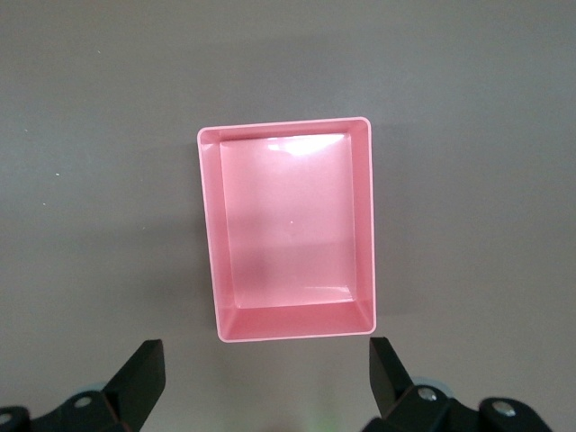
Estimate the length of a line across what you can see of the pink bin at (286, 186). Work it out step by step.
True size ≈ 24.6 cm
Edges: (207, 235), (373, 224)
Apparent size = √((373 - 207)² + (235 - 224)²) = 166 px
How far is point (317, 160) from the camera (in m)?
0.583
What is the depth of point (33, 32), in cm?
54.8
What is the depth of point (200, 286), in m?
0.622
